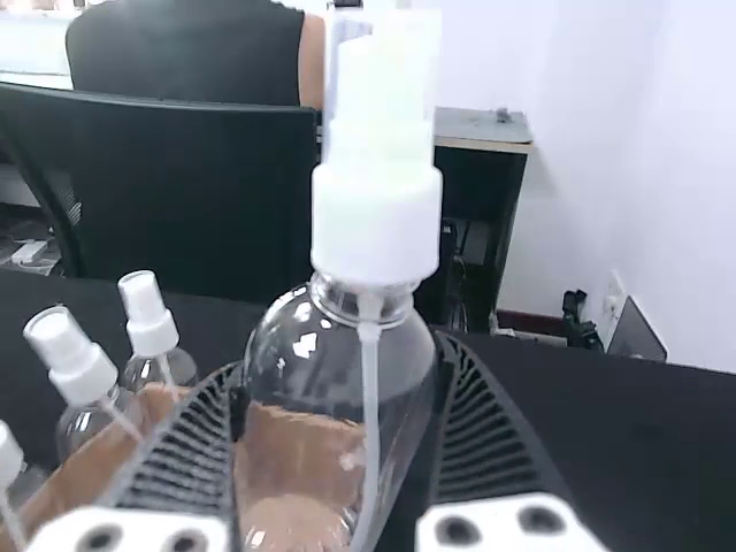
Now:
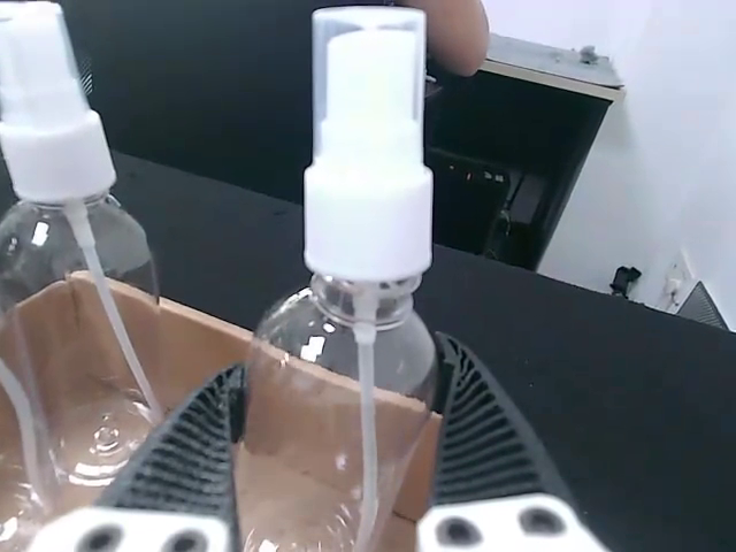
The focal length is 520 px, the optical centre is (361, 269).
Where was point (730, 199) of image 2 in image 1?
[638, 222]
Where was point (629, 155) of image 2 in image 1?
[554, 195]
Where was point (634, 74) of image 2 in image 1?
[544, 127]
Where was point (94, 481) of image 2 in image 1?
hidden
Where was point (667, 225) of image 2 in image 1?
[598, 250]
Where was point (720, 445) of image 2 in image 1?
[547, 412]
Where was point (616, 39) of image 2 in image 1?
[524, 101]
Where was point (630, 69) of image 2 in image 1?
[540, 123]
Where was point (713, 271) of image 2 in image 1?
[635, 285]
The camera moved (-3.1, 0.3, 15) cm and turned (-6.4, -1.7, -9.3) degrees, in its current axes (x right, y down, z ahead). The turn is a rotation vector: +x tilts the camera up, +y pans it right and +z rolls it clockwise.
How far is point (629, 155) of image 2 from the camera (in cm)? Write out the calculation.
Match in image 1: (554, 195)
Lens distortion: small
Corrected for the turn = (554, 195) rotated by (6.4, 1.7, 9.3) degrees = (590, 168)
Disparity in x = 590 - 629 = -39 px
Pixels from centre = 590 - 361 = 229 px
Depth = (focal length * move right - pixels from centre * move ahead) / disparity = (520 * (-3.1) - 229 * 15) / (-39) = (-1612 - 3435) / (-39) = -5047 / (-39) = 129.4 cm
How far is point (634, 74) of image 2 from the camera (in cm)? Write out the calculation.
Match in image 1: (544, 127)
Lens distortion: small
Corrected for the turn = (544, 127) rotated by (6.4, 1.7, 9.3) degrees = (595, 95)
Disparity in x = 595 - 634 = -39 px
Pixels from centre = 595 - 361 = 234 px
Depth = (focal length * move right - pixels from centre * move ahead) / disparity = (520 * (-3.1) - 234 * 15) / (-39) = (-1612 - 3510) / (-39) = -5122 / (-39) = 131.3 cm
